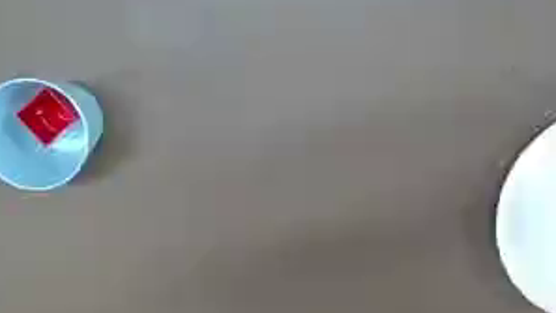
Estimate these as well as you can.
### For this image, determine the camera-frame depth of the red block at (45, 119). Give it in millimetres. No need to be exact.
About 516 millimeters.

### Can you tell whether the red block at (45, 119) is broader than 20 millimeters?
Yes.

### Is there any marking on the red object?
Yes, it has a small, pale, curved mark on it, which may be a reflection.

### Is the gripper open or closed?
Can't tell, no gripper visible

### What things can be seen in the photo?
A light blue cup with a red square object inside it, and part of a round white object, on a grey-brown surface.

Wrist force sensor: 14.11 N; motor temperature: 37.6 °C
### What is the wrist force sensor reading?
14.11 N

